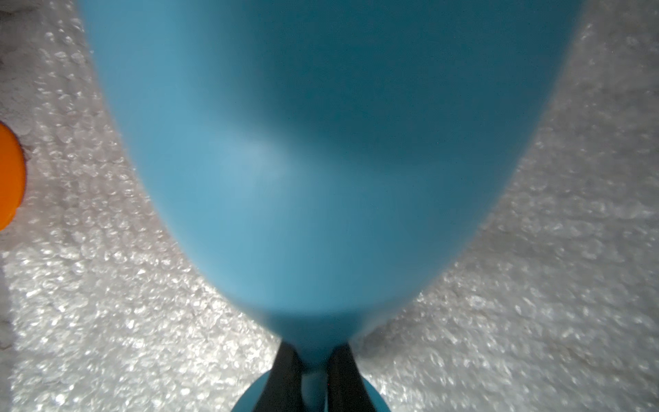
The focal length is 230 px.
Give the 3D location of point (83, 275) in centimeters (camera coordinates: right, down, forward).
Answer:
(-13.9, 3.9, 13.5)

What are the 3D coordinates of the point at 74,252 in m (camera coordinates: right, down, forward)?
(-0.145, 0.027, 0.135)

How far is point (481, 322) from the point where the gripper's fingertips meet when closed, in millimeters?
78

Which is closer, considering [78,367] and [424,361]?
[424,361]

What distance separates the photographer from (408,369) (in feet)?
0.373

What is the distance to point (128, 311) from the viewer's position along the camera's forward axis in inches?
5.15

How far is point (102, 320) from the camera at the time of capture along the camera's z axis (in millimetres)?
133

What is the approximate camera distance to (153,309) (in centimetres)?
13.0

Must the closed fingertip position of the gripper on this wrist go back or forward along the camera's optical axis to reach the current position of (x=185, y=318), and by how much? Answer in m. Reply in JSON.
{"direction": "forward", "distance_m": 0.032}

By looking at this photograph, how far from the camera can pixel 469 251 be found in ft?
0.368

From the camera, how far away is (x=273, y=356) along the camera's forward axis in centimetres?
12.2

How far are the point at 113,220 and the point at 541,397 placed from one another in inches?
9.32

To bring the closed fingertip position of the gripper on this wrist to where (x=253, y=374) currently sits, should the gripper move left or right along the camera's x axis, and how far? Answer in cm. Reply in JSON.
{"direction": "left", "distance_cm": 3.8}

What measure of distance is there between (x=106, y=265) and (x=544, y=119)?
24.1cm

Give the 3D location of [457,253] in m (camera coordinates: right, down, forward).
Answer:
(0.066, 0.023, 0.112)

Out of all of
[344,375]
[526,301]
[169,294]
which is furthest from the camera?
[169,294]

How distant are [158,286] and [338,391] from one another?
0.117 meters

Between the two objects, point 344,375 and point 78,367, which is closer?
point 344,375

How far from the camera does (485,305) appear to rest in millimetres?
111

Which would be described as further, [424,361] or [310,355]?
[424,361]

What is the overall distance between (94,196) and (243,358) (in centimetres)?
12.1

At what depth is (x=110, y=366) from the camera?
13.3 cm

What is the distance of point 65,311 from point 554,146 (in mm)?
274

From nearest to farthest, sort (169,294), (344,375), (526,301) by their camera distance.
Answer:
(344,375), (526,301), (169,294)

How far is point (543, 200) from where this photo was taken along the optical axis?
0.353ft

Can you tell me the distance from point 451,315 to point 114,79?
8.09 inches

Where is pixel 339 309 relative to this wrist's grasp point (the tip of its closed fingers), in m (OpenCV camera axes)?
(0.006, -0.009, 0.001)
